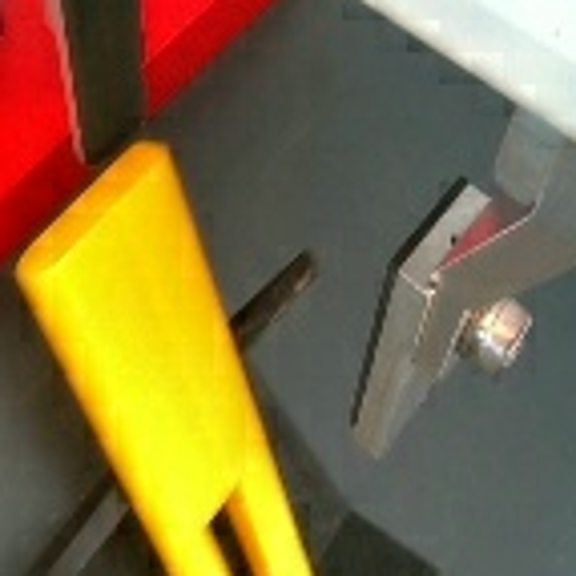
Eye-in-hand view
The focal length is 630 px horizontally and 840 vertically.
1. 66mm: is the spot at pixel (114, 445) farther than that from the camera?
yes
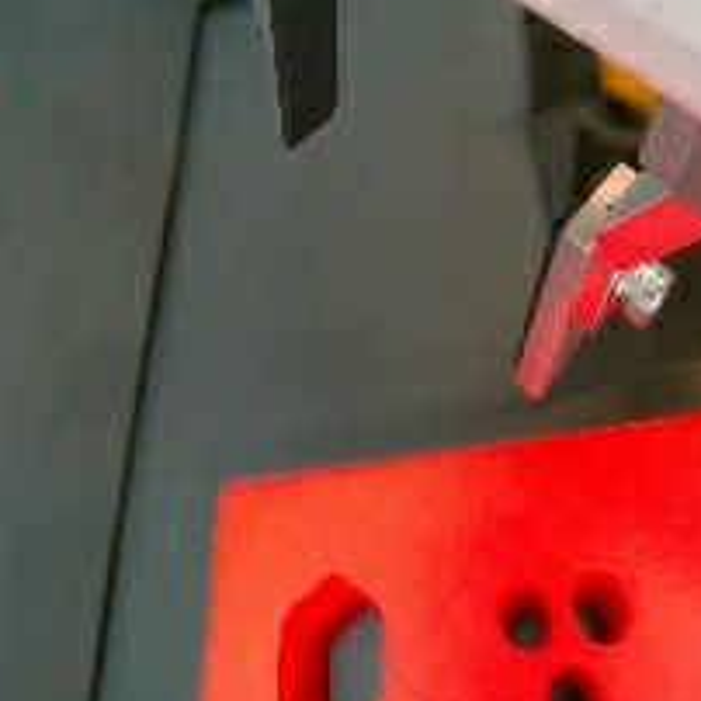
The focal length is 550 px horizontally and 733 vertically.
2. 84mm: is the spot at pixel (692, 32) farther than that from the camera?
no
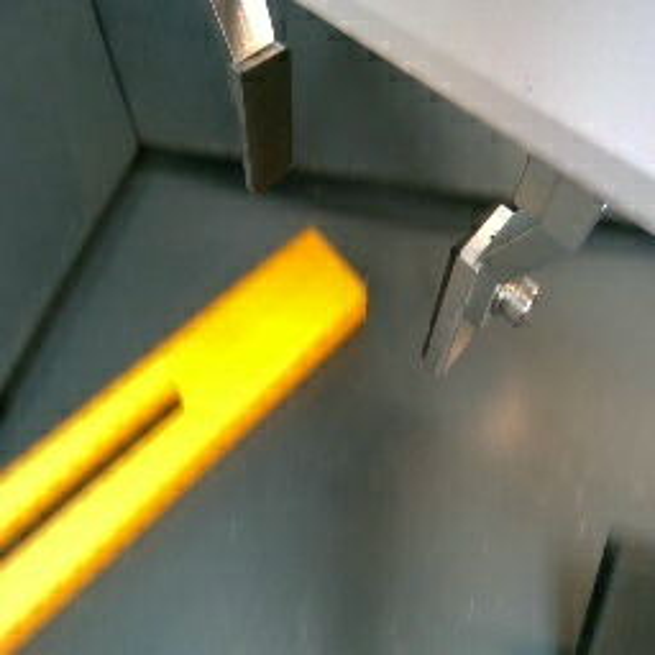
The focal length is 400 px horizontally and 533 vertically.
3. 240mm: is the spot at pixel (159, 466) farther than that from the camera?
no
